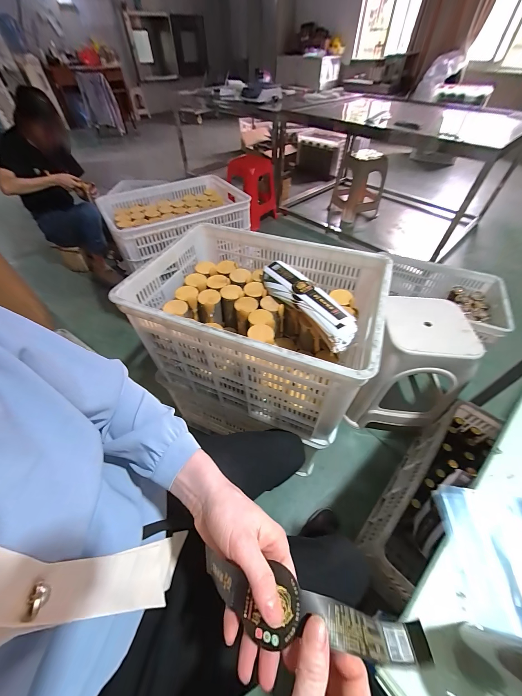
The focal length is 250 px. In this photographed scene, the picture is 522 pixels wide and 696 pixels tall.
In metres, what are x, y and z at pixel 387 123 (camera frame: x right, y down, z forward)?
(0.775, -1.380, 1.556)

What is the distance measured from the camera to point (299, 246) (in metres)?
0.741

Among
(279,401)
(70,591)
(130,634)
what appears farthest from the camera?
(279,401)

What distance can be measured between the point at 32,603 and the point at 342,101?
9.850 feet

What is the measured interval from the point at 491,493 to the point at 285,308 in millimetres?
560

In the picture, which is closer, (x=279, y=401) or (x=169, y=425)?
(x=169, y=425)

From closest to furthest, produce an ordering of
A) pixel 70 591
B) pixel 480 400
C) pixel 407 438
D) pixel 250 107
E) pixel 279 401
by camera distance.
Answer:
pixel 70 591 < pixel 279 401 < pixel 480 400 < pixel 407 438 < pixel 250 107

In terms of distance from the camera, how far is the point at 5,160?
1.308m

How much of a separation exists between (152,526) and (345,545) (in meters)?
0.341

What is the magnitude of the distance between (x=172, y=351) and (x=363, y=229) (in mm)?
2082

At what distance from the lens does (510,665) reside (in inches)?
10.03

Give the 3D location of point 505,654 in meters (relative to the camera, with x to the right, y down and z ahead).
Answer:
(0.252, 0.315, 0.260)

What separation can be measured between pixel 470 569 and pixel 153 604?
0.431 m

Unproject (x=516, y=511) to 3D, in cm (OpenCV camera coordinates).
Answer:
(39.9, 25.5, 39.6)

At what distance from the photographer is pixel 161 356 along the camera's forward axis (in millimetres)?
721

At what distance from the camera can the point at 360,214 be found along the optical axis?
2.210 meters

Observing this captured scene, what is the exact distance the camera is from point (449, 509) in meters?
0.402

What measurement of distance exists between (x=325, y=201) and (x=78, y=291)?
2.170 metres

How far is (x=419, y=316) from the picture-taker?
89.5cm

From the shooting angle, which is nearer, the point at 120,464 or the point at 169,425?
the point at 169,425

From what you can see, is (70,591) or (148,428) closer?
(70,591)

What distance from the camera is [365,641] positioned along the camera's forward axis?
0.724ft

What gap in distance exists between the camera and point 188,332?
558mm
